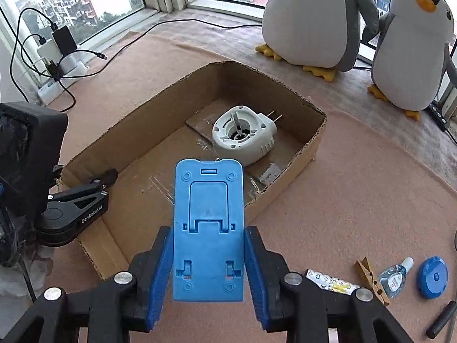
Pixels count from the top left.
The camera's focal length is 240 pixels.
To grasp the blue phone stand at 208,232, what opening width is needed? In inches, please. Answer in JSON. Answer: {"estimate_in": 1.4}
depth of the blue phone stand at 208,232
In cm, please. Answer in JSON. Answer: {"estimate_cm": 11.6}
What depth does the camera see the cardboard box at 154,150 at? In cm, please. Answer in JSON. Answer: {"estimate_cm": 31.0}
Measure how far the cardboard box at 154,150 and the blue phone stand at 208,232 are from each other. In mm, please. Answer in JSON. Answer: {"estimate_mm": 214}
